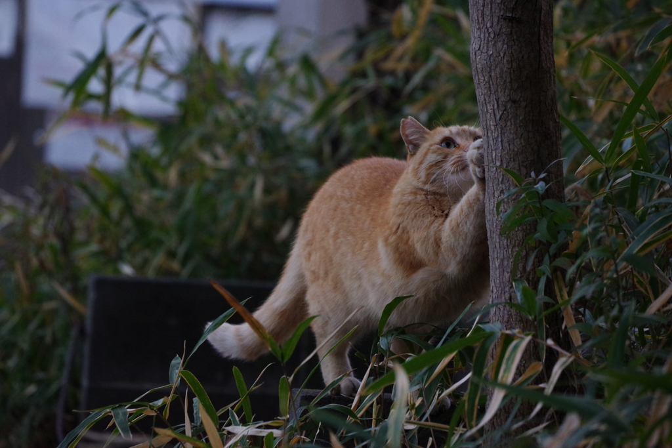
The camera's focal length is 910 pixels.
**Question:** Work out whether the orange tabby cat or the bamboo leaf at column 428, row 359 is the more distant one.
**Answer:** the orange tabby cat

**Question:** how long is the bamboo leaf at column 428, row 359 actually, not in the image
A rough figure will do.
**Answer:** around 14 cm

